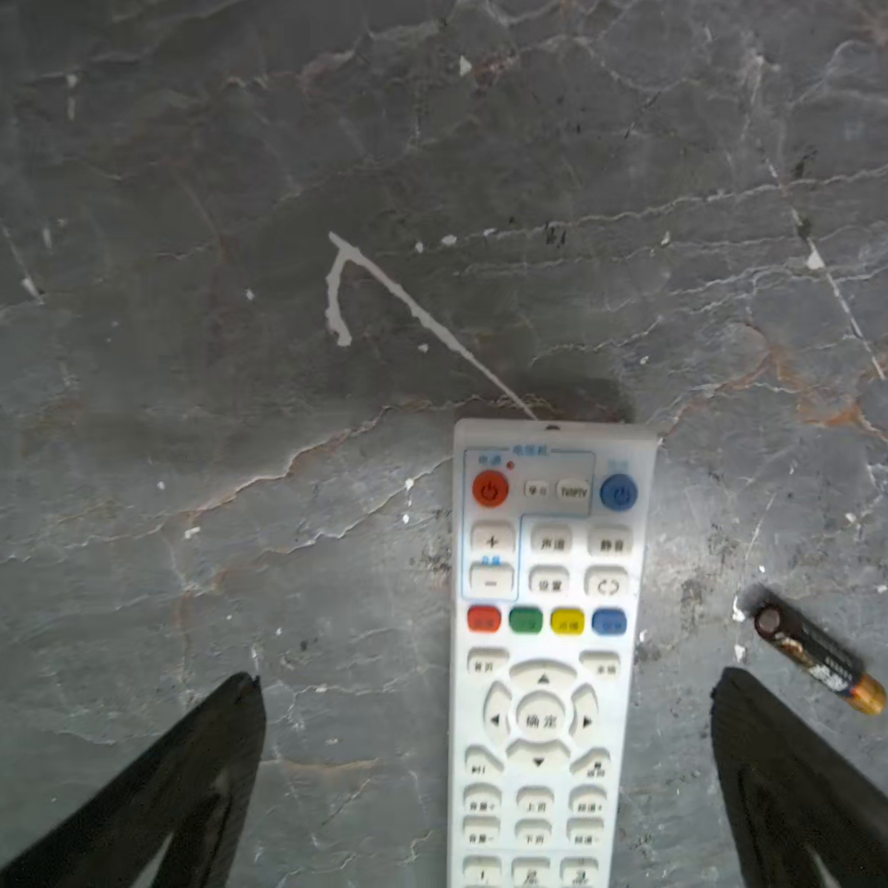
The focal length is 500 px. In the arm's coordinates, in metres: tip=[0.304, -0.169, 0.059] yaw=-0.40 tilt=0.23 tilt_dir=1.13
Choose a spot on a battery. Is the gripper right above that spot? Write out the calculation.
Battery: pixel (783, 627)
Going straight down, the gripper lands at: (482, 602)
Gap right in the picture ≈ 0.086 m
Gap up in the picture ≈ -0.015 m
Picture right, in the arm's axes = (cos(yaw), sin(yaw)) = (cos(-0.40), sin(-0.40)) = (0.921, -0.389)
Picture up, in the arm's axes = (-sin(yaw), cos(yaw)) = (0.389, 0.921)
Move = gap right × picture right + gap up × picture up = 0.086 × (0.921, -0.389) + (-0.015) × (0.389, 0.921) = (0.073, -0.047) m
Target = tip + move = (0.304, -0.169) + (0.073, -0.047) = (0.377, -0.216) m
Length of the move = √(0.073² + (-0.047)²) = 0.087 m
Lined up (within 0.02 m)? 0.087 ≥ 0.02, so no
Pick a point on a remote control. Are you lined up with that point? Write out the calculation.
Remote control: pixel (551, 482)
Going straight down, the gripper lands at: (482, 602)
Gap right in the picture ≈ 0.017 m
Gap up in the picture ≈ 0.030 m
Picture right, in the arm's axes = (cos(yaw), sin(yaw)) = (cos(-0.40), sin(-0.40)) = (0.921, -0.389)
Picture up, in the arm's axes = (-sin(yaw), cos(yaw)) = (0.389, 0.921)
Move = gap right × picture right + gap up × picture up = 0.017 × (0.921, -0.389) + 0.030 × (0.389, 0.921) = (0.027, 0.021) m
Target = tip + move = (0.304, -0.169) + (0.027, 0.021) = (0.331, -0.148) m
Length of the move = √(0.027² + 0.021²) = 0.034 m
Lined up (within 0.02 m)? 0.034 ≥ 0.02, so no
